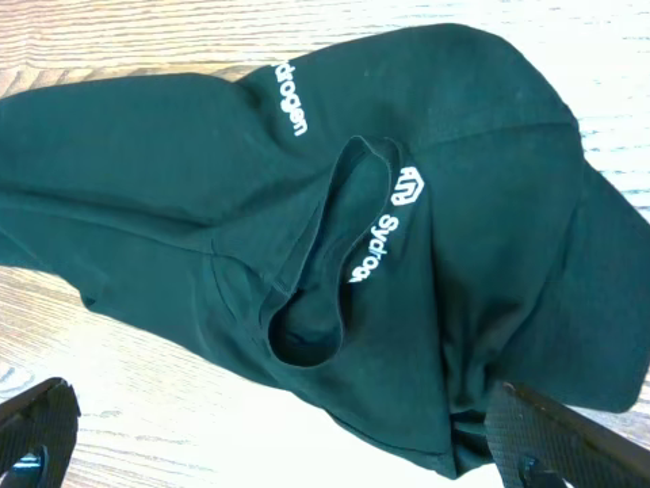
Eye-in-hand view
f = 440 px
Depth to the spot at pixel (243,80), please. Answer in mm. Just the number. 286
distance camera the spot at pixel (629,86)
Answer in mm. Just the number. 225
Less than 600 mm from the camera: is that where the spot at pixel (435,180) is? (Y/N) Y
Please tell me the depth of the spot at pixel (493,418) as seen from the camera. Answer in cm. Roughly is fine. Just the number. 10
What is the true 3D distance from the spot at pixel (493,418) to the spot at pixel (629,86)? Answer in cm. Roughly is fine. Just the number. 20
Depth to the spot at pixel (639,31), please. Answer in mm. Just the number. 222
